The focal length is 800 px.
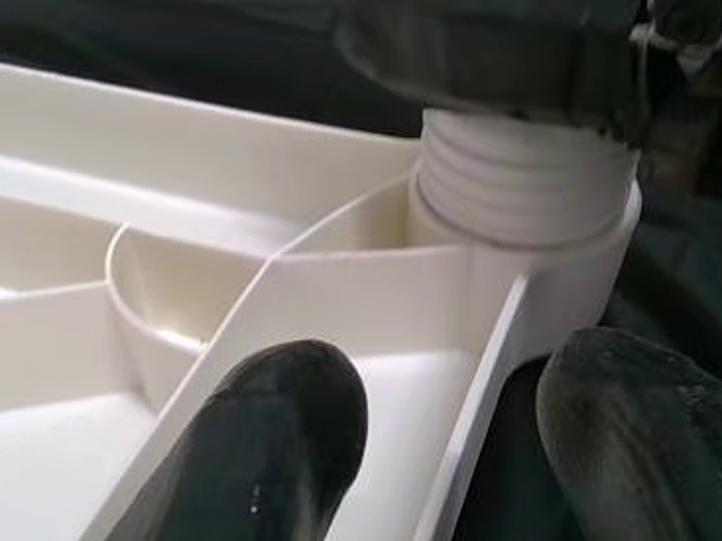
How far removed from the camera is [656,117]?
117 mm

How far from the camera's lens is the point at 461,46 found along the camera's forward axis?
0.129 metres

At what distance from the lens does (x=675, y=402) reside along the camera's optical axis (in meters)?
0.071

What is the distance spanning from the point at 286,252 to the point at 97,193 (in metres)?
0.073

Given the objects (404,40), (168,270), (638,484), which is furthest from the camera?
(168,270)

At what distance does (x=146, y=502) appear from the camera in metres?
0.065

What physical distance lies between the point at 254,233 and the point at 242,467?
0.135m

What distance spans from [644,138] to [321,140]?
3.49 inches

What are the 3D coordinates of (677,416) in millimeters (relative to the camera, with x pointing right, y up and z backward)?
(28, -13, -69)

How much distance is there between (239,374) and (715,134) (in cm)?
8.1

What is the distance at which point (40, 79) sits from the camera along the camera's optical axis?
0.212 m

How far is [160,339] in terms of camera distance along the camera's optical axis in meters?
0.164

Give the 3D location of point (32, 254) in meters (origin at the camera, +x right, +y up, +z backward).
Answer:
(-0.085, 0.004, -0.208)

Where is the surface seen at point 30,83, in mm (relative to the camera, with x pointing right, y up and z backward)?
(-86, 49, -214)

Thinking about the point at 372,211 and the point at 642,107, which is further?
the point at 372,211

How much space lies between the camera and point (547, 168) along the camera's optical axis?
0.502 ft

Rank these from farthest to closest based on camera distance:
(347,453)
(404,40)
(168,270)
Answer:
(168,270) > (404,40) > (347,453)

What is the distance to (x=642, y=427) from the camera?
2.77 inches

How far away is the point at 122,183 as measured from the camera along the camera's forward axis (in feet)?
0.701

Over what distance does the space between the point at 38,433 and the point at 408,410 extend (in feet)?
0.256

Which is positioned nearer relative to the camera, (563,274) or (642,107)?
(642,107)

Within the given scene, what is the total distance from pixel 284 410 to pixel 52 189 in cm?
15.7

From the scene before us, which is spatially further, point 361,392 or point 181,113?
point 181,113
